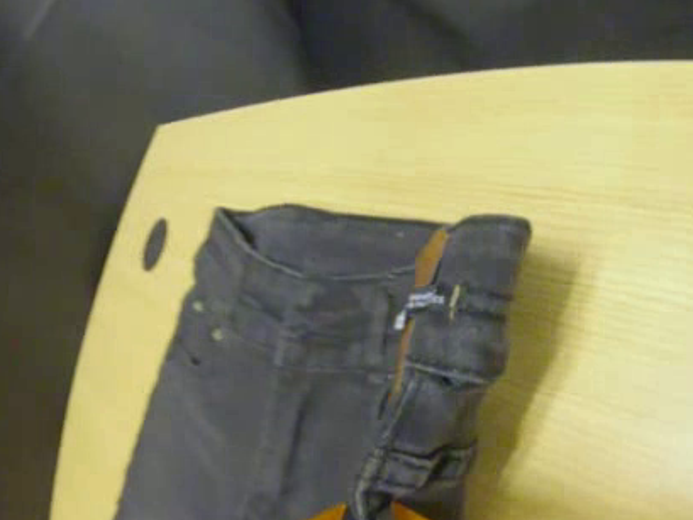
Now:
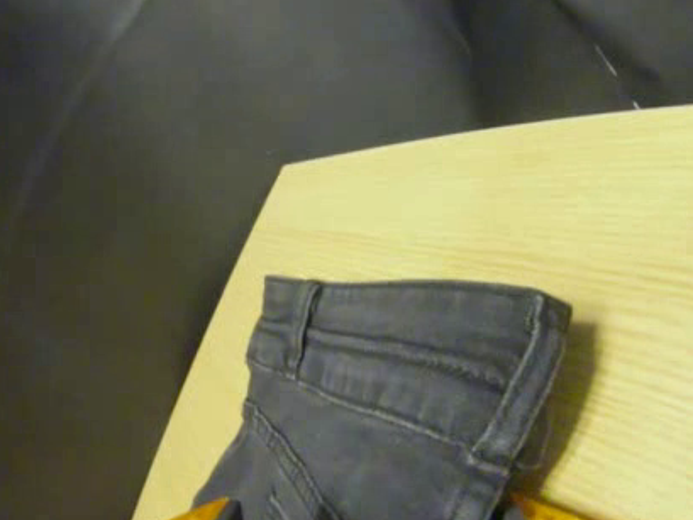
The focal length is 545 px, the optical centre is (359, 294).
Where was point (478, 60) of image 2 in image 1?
[305, 38]
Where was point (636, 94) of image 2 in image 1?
[448, 50]
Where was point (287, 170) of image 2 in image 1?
[163, 128]
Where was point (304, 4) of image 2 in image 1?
[169, 4]
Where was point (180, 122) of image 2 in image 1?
[80, 103]
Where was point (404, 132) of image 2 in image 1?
[248, 98]
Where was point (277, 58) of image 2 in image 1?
[149, 48]
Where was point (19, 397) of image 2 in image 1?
out of view
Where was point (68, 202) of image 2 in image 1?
[4, 168]
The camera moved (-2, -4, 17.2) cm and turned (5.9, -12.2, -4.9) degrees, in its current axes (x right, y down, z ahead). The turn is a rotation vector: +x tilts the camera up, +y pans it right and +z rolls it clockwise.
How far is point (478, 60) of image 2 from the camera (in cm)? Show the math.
In image 1: (305, 38)
Lens distortion: too large to triangulate
Estimated depth ≈ 50.1 cm
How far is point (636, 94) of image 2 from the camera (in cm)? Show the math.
In image 1: (448, 50)
Lens distortion: too large to triangulate
Estimated depth ≈ 62.1 cm
